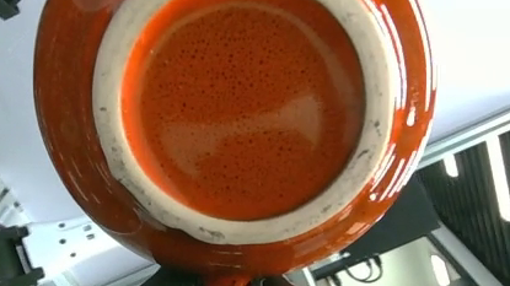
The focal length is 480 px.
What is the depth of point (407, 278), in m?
4.691
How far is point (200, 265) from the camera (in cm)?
9.7
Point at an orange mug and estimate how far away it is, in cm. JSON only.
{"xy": [236, 75], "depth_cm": 8.2}
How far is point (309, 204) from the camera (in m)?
0.087
